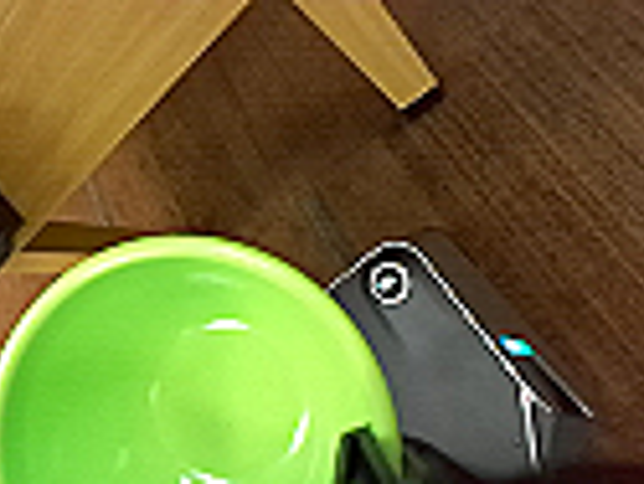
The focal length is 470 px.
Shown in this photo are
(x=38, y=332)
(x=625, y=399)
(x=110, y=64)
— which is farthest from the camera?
(x=625, y=399)

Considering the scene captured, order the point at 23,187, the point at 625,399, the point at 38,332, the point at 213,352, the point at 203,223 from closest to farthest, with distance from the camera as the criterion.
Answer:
the point at 38,332 < the point at 213,352 < the point at 23,187 < the point at 625,399 < the point at 203,223

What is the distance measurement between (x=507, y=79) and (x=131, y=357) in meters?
0.840

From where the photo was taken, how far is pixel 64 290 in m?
0.144

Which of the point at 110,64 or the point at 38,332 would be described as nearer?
the point at 38,332

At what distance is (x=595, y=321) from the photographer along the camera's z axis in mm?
760

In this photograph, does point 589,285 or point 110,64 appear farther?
point 589,285

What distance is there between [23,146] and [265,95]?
32.48 inches

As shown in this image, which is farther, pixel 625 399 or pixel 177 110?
pixel 177 110

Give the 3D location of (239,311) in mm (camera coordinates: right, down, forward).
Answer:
(-29, 24, 161)

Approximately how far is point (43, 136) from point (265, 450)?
0.280 meters

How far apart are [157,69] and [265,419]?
0.254 m

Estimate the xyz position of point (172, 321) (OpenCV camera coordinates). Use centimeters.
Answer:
(-5.2, 2.8, 16.2)

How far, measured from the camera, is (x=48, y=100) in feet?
0.970

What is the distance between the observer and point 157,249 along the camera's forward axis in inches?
5.76

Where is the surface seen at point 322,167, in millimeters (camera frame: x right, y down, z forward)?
(0, -162, 1009)

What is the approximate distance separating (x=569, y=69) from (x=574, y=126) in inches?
3.78

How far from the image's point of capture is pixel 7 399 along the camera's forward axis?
0.452 feet

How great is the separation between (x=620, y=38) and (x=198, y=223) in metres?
0.956

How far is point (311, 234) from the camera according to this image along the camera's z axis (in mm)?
1018

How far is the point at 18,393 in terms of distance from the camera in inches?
5.52

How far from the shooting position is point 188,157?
122.8 cm

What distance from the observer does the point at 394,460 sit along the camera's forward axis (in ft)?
0.422
